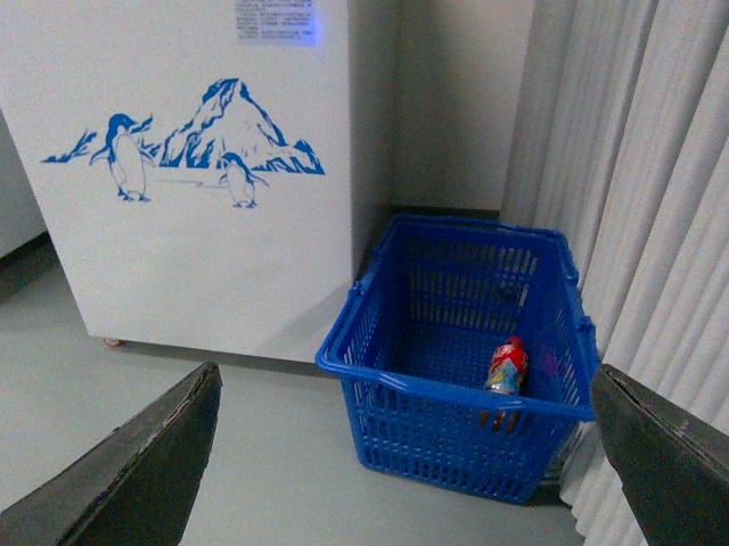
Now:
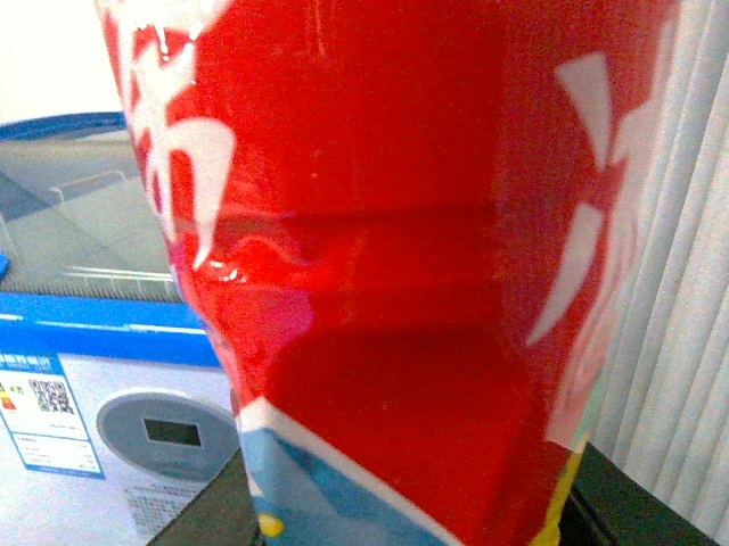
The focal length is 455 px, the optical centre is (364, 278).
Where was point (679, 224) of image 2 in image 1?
out of view
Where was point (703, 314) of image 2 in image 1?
out of view
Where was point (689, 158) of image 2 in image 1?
out of view
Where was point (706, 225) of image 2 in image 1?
out of view
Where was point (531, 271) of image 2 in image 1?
out of view
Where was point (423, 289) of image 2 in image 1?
out of view
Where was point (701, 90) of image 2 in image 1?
out of view
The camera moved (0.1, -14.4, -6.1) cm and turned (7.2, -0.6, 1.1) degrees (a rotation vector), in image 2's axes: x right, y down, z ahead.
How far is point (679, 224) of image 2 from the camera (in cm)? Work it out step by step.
In image 1: out of view, so can't triangulate
Depth by eye ~ 47.8 cm
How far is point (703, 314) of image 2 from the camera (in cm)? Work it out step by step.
In image 1: out of view, so can't triangulate
Depth by eye ~ 46.6 cm
